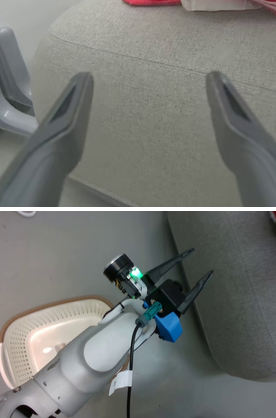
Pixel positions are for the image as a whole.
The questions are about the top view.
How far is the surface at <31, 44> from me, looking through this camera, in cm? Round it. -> 73 cm
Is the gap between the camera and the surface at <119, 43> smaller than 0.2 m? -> no
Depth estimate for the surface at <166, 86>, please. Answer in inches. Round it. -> 12 in
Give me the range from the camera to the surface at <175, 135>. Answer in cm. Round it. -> 32 cm
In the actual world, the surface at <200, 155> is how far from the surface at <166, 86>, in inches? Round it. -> 3 in
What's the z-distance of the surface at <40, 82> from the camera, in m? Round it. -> 0.42 m
